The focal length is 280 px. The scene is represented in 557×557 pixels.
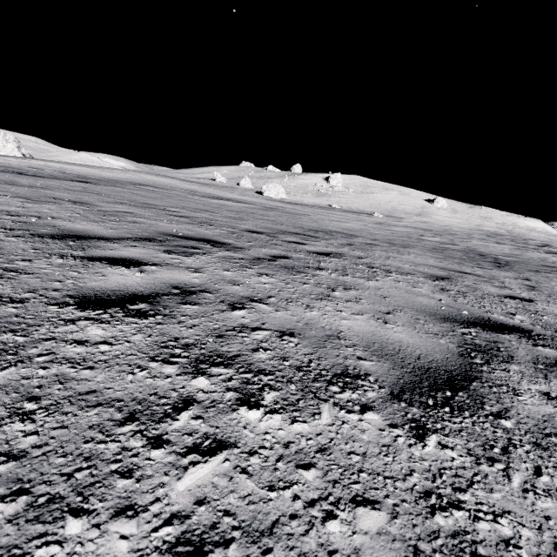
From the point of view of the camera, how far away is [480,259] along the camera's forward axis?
36.1 ft

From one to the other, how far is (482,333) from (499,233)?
2083 inches

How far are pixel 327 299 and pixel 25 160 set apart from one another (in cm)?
3242

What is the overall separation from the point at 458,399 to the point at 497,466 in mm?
425

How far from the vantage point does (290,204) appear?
113 ft

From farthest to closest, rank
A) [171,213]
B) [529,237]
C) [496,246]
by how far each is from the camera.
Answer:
[529,237] > [496,246] > [171,213]

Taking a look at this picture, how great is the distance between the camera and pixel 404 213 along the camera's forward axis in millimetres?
51281

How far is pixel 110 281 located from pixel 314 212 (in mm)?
23858

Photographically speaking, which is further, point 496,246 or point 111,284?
point 496,246

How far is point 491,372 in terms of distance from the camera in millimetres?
1890

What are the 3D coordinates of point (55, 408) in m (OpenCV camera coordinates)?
(-0.83, 0.48, 1.03)

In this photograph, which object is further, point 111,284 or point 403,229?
point 403,229

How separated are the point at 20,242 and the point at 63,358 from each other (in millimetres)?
2433

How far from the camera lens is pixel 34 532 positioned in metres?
0.68

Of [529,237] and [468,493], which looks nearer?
[468,493]

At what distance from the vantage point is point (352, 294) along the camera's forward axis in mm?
3119

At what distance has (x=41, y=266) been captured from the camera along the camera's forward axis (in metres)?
2.36

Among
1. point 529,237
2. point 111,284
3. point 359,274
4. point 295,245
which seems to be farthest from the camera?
point 529,237

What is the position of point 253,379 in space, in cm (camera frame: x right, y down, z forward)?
(-12, 50, 140)

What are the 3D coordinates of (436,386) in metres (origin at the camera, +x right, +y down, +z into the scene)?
(0.91, 0.63, 1.61)

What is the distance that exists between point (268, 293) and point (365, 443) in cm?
170

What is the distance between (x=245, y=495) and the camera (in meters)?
0.85

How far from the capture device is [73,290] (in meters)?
2.03
